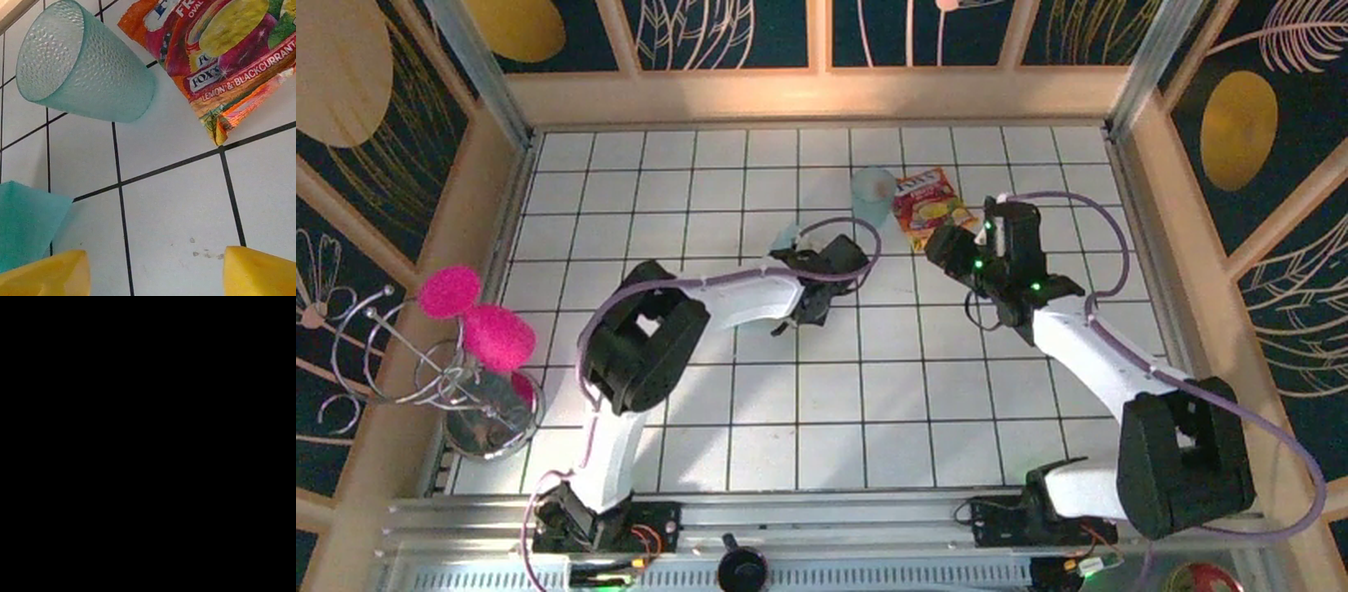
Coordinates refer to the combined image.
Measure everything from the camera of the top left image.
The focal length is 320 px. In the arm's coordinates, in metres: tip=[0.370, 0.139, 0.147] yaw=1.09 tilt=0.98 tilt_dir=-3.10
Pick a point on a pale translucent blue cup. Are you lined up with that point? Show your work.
Pale translucent blue cup: pixel (83, 62)
Going straight down, the gripper lands at: (287, 260)
Offset right in the picture: about -0.078 m
Offset up in the picture: about 0.122 m
Picture right, in the arm's axes = (cos(yaw), sin(yaw)) = (cos(1.09), sin(1.09)) = (0.462, 0.887)
Picture up, in the arm's axes = (-sin(yaw), cos(yaw)) = (-0.887, 0.462)
Move = offset right * picture right + offset up * picture up = -0.078 * (0.462, 0.887) + 0.122 * (-0.887, 0.462) = (-0.144, -0.013) m
New position = tip + move = (0.370, 0.139) + (-0.144, -0.013) = (0.226, 0.126) m
Distance to move = sqrt((-0.144)^2 + (-0.013)^2) = 0.145 m
Lined up (within 0.02 m)? 0.145 >= 0.02, so no
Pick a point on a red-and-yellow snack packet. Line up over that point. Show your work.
Red-and-yellow snack packet: pixel (253, 29)
Going straight down, the gripper lands at: (287, 260)
Offset right in the picture: about 0.012 m (measured in the arm's xy plane; from this camera angle, the point appears left of the landing spot)
Offset up in the picture: about 0.142 m
Picture right, in the arm's axes = (cos(yaw), sin(yaw)) = (cos(1.09), sin(1.09)) = (0.462, 0.887)
Picture up, in the arm's axes = (-sin(yaw), cos(yaw)) = (-0.887, 0.462)
Move = offset right * picture right + offset up * picture up = 0.012 * (0.462, 0.887) + 0.142 * (-0.887, 0.462) = (-0.120, 0.076) m
New position = tip + move = (0.370, 0.139) + (-0.120, 0.076) = (0.250, 0.215) m
Distance to move = sqrt((-0.120)^2 + 0.076^2) = 0.142 m
Lined up before moving (within 0.02 m)? 0.142 >= 0.02, so no
